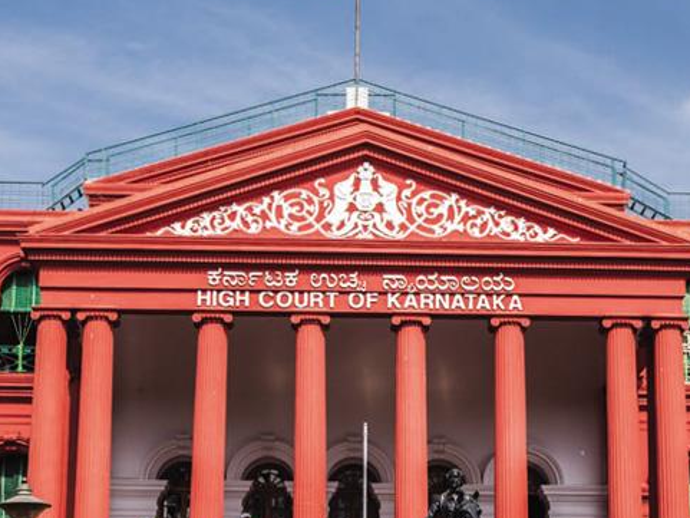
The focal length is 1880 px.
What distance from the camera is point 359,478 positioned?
4746 centimetres

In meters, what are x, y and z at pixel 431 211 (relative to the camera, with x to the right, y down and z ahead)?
(1.94, -1.07, 42.27)

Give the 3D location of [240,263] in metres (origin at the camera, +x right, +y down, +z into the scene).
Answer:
(-2.33, 0.10, 41.84)

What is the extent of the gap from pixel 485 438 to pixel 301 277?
27.6 ft

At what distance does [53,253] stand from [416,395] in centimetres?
866

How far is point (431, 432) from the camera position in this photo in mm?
47659

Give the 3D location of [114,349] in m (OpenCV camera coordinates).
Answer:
(-5.50, 2.15, 44.74)

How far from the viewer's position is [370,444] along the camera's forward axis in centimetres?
4736

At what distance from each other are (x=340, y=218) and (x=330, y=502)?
28.2 ft

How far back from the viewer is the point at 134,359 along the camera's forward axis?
4677 cm

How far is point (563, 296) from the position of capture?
42.3m

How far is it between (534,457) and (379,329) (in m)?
5.23

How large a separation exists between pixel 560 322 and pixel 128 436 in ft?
37.2

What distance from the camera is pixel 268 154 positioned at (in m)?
42.1

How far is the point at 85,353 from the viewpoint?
4159 centimetres

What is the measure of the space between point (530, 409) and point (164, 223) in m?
11.5

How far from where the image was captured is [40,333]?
41725mm

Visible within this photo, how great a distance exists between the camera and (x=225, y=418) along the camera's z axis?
45806 millimetres
